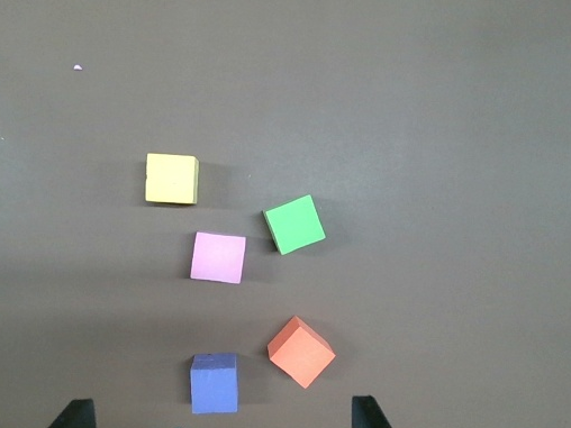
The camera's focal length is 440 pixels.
What's the depth of the green block seen at 293,222 in this frame? A rough figure will do. Answer in a sentence.
Answer: Relative to the camera, the green block seen at 293,222 sits at a depth of 544 mm.
Grasp planning: width of the pink block seen at 219,254? A rough figure will do. Answer in a sentence.
Answer: The pink block seen at 219,254 is approximately 62 mm in width.
Is the yellow foam cube seen at 172,174's width bigger than 100 mm?
Answer: no
